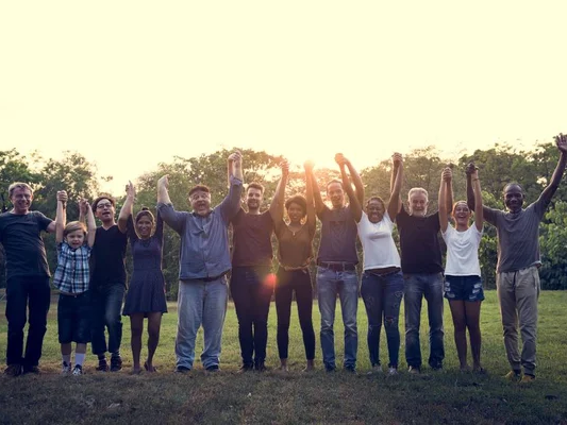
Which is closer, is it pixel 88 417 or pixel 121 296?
pixel 88 417

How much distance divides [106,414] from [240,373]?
7.02 feet

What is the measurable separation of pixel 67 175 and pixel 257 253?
132ft

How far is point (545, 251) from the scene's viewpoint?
26841mm

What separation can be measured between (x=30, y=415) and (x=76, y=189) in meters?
40.5

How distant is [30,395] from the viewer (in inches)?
267

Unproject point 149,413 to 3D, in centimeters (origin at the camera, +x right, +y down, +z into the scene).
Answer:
(-136, 204, 611)

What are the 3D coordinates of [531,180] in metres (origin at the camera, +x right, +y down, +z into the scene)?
(20.51, -2.68, 49.45)

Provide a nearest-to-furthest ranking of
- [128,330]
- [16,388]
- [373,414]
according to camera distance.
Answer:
[373,414], [16,388], [128,330]

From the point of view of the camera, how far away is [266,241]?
8426mm

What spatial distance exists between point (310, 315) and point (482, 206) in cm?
281

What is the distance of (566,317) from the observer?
53.0 feet

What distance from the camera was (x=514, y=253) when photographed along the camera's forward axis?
801 centimetres

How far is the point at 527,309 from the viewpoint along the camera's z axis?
784cm

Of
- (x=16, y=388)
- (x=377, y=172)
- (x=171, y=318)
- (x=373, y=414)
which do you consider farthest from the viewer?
(x=377, y=172)

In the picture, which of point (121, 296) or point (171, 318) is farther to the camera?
point (171, 318)

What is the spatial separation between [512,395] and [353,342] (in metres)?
2.20

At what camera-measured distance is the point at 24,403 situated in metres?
6.50

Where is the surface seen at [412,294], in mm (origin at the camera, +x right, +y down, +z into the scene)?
(1778, 1139, 8279)

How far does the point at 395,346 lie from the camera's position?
7.91m

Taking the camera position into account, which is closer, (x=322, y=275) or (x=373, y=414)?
(x=373, y=414)

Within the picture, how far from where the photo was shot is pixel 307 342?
825 cm

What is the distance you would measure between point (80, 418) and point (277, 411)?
6.44 feet
